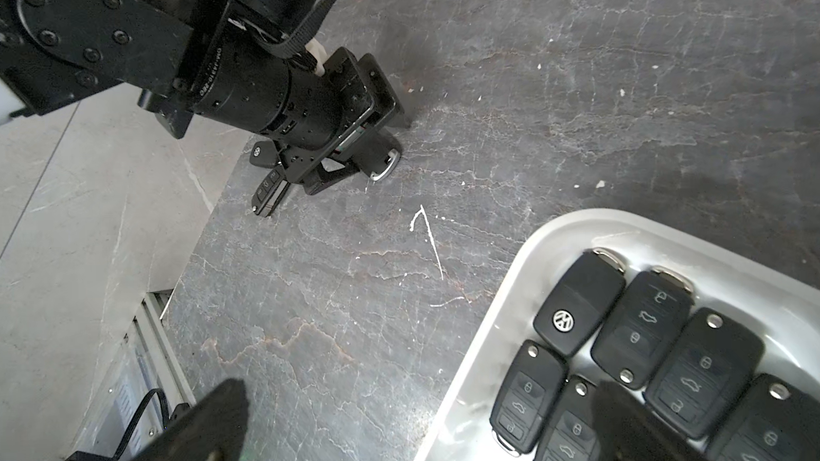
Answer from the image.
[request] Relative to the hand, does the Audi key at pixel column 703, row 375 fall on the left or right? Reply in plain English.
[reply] To center on the Audi key at pixel column 703, row 375, the arm must translate right.
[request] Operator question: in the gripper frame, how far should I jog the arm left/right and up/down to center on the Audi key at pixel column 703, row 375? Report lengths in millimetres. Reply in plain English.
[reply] To line the gripper up with the Audi key at pixel column 703, row 375 in its own frame, it should move 148 mm to the right and 79 mm down.
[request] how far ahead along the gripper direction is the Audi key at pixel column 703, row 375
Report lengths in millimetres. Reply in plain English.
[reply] The approach depth from the fingertips to the Audi key at pixel column 703, row 375 is about 68 mm.
